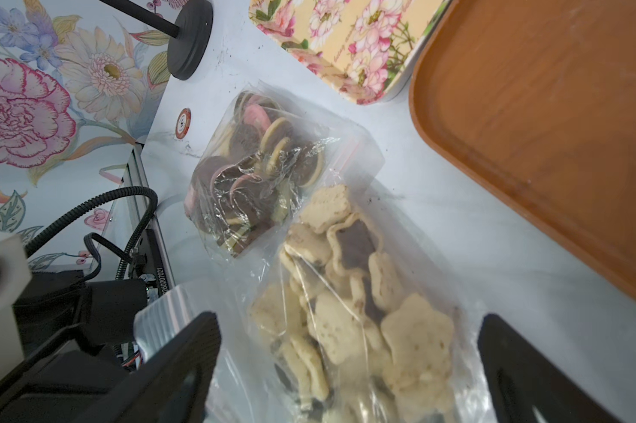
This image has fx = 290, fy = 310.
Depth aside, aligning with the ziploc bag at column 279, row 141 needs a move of 50 mm left and 16 mm up.
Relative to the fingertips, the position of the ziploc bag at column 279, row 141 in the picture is higher.
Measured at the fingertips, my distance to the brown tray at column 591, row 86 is 124 mm.
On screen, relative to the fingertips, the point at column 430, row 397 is lower.
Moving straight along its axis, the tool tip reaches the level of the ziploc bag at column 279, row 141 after 124 mm.
